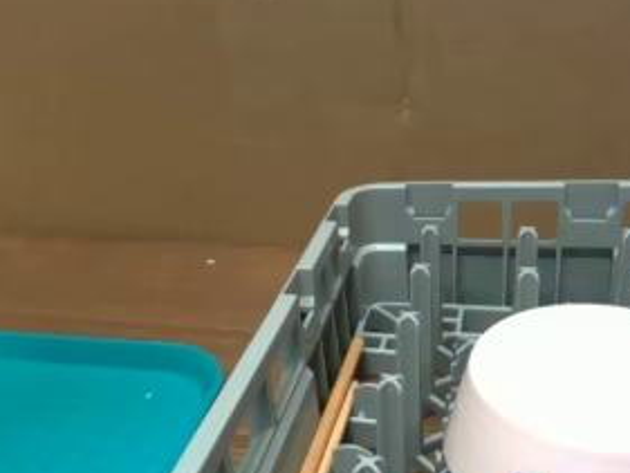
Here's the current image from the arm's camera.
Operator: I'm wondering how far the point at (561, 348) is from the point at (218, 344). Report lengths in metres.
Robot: 0.275 m
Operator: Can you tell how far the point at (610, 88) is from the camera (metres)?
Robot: 0.549 m
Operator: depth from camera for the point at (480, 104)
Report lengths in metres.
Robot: 0.578 m
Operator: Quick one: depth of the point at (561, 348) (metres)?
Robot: 0.298 m
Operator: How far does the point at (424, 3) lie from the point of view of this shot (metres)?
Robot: 0.560 m
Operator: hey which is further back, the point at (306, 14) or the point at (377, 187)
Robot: the point at (306, 14)
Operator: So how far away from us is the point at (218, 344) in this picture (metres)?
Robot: 0.515 m
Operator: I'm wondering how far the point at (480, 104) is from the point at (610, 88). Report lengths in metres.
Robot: 0.088 m
